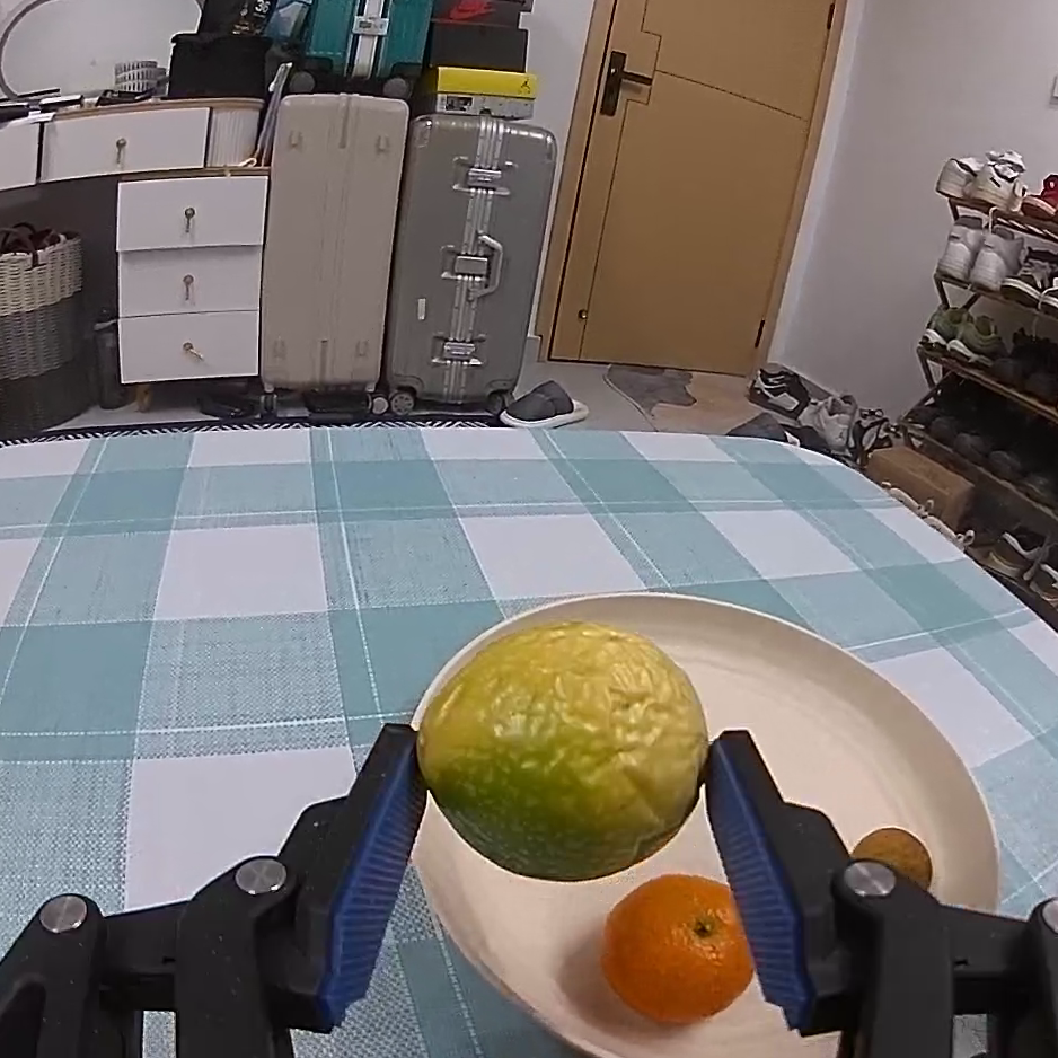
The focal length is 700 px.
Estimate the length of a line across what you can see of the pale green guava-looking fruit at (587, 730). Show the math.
True size ≈ 4.7 cm
Edges: (472, 846), (665, 653)
Apparent size = sqrt((665 - 472)^2 + (846 - 653)^2) = 273 px
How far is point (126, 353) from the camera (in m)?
1.446
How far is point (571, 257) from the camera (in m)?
2.156
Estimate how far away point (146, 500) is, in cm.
35.0
